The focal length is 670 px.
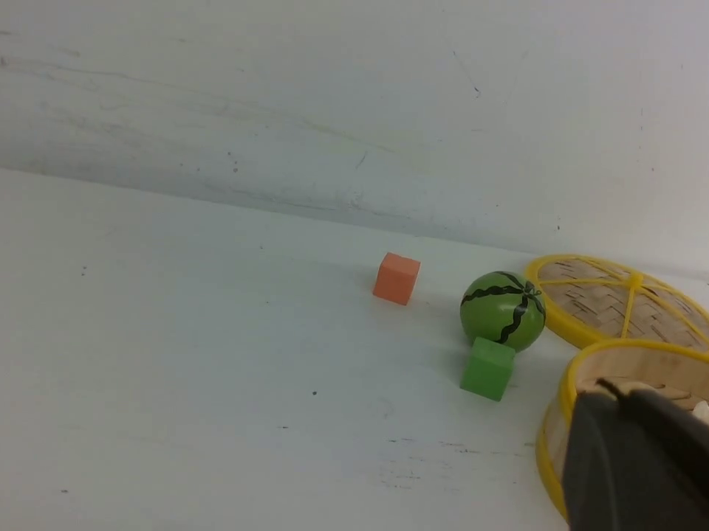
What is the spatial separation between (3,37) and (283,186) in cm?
31.3

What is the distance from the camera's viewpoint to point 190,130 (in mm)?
726

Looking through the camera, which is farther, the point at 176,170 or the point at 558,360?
the point at 176,170

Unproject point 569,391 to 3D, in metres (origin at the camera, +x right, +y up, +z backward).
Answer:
(0.153, -0.090, -0.474)

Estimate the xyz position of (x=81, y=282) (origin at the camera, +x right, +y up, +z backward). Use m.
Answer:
(-0.233, -0.015, -0.572)

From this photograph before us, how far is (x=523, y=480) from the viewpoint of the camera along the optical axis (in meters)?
0.48

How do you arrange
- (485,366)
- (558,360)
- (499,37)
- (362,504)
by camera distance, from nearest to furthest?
(362,504) → (485,366) → (558,360) → (499,37)

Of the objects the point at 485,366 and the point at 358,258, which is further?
the point at 358,258

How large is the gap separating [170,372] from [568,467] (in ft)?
1.39

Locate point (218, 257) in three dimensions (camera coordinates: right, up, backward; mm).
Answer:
(-135, 8, -662)

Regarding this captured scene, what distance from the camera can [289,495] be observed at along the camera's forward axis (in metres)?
0.42

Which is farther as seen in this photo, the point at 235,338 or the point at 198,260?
the point at 198,260

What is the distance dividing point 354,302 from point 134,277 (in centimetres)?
20.4

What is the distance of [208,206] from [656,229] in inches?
22.05

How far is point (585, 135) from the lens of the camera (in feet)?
2.55

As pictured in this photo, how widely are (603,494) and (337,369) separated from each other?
0.46 m

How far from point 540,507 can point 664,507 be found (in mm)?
406

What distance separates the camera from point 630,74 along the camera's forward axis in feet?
2.44

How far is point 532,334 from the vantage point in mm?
585

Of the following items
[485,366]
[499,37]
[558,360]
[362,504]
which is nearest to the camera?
[362,504]

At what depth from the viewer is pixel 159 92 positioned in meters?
0.70

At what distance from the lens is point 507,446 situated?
50.7 cm

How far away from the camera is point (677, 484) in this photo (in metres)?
0.09
